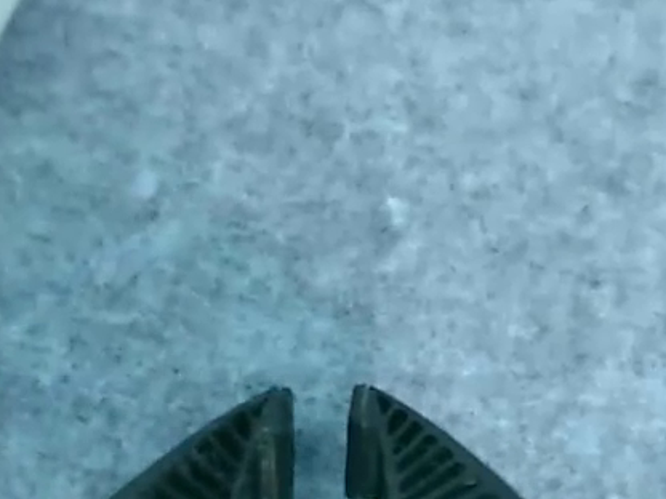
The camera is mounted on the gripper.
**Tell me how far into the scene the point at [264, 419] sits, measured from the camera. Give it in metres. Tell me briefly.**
The point at [264, 419] appears at a camera distance of 0.12 m.

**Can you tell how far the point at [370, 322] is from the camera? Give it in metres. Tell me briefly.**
Along the camera's viewing axis, the point at [370, 322] is 0.15 m out.

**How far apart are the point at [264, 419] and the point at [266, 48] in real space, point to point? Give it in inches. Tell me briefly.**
The Euclidean distance from the point at [264, 419] to the point at [266, 48] measures 3 in.

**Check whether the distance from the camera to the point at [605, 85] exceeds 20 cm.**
No.

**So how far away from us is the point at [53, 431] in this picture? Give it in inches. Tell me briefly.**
The point at [53, 431] is at a depth of 6 in.

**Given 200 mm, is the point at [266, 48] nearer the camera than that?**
Yes.

